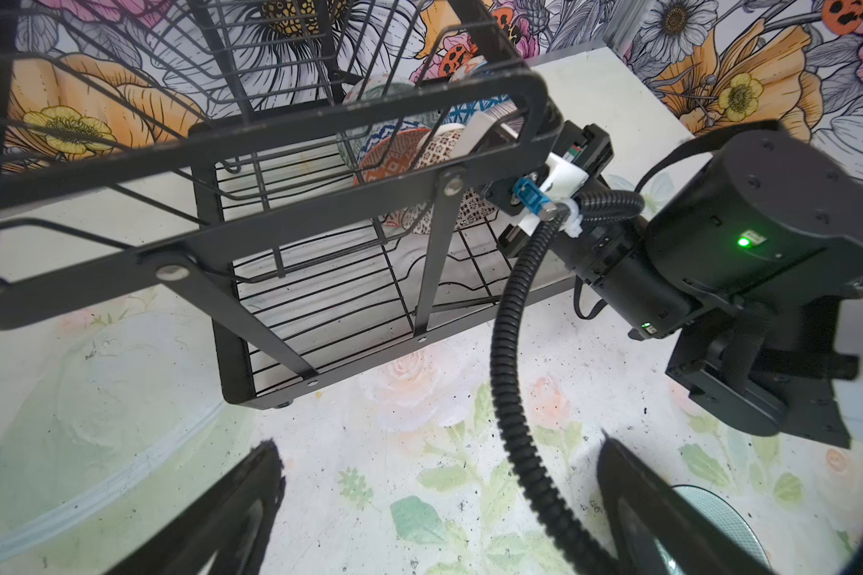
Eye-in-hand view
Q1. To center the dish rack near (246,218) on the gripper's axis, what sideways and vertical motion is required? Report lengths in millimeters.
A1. 60 millimeters left / 58 millimeters up

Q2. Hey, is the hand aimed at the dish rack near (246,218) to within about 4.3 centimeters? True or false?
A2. False

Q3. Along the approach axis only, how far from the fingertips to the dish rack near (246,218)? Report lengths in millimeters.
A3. 38 millimeters

